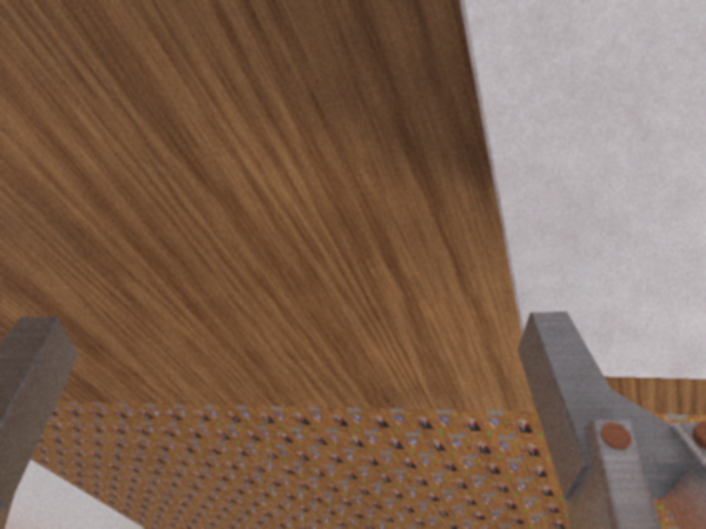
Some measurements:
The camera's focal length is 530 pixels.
The spot at 130,4: how much farther than the spot at 481,95? Roughly is fine. -> Roughly 8 cm
The spot at 317,81: how much farther than the spot at 629,212? Roughly is fine. -> Roughly 8 cm
The spot at 123,292: how much farther than the spot at 617,84? Roughly is fine. -> Roughly 22 cm
The spot at 171,3: how much farther than the box at pixel 601,170? Roughly is fine. -> Roughly 8 cm
Compute the norm of the vector from the box at pixel 601,170 to the spot at 123,292. Roughly is fine. -> Roughly 28 cm
